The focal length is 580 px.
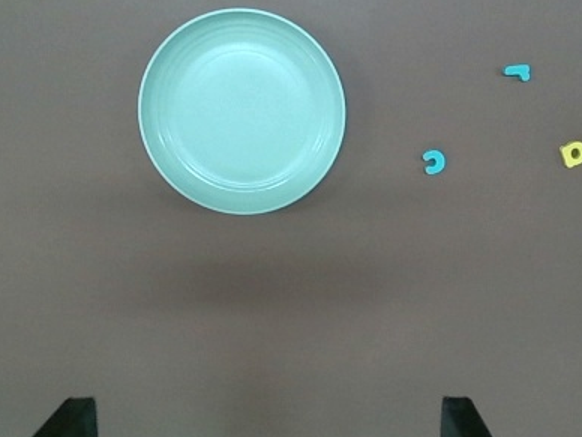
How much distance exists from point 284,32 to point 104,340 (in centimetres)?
38.3

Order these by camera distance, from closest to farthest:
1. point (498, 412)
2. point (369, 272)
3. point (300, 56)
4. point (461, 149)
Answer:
point (300, 56), point (461, 149), point (369, 272), point (498, 412)

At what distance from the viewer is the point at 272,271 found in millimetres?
630

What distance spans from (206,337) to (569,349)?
41.3 cm

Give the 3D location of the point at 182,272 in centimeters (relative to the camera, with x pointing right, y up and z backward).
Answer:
(-11.6, -5.7, -62.9)

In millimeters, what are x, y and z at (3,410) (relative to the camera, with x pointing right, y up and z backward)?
(-325, -217, -674)

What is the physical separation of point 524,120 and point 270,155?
0.862 ft

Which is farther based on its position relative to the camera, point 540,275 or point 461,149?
point 540,275

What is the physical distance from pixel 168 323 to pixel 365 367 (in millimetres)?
225

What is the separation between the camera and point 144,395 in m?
0.672

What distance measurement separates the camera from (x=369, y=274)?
632 mm

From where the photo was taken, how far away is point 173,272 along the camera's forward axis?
24.74 inches

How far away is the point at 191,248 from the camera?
2.036 feet

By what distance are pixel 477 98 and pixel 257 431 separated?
0.447 meters

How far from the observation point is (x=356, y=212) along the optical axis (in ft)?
2.008

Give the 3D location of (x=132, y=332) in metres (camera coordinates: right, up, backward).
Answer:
(-0.173, -0.124, -0.649)

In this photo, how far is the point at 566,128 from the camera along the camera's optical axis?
0.589 m

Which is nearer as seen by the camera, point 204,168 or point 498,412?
point 204,168

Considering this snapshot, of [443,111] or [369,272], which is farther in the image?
[369,272]

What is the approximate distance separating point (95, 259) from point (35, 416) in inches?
8.20

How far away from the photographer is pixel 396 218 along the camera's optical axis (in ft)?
2.015

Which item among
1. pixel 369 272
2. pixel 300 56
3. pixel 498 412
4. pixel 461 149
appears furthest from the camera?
pixel 498 412

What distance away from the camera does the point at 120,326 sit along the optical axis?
25.43 inches
